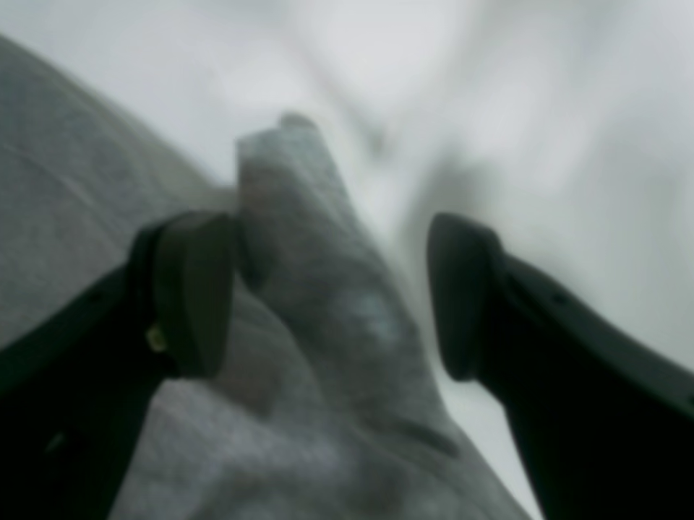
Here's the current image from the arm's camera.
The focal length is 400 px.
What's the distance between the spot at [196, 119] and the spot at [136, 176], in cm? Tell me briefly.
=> roughly 3.5 cm
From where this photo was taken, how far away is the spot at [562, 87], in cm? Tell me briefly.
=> 12.9 cm from the camera.
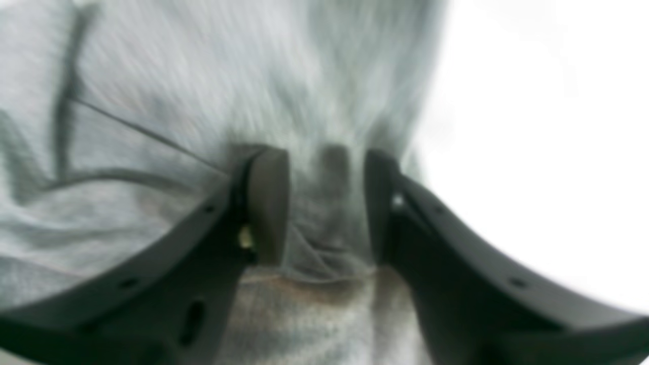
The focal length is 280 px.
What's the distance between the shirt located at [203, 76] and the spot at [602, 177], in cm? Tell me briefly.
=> roughly 17.2 cm
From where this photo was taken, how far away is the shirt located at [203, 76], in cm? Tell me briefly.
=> 10.2 cm from the camera.
